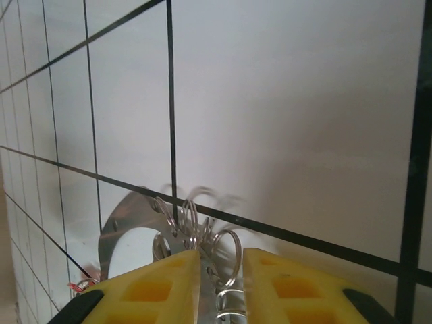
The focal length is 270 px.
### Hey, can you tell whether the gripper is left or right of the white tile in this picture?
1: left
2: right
2

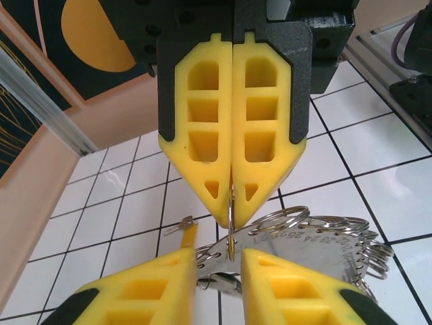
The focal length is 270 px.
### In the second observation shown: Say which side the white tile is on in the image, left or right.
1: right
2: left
1

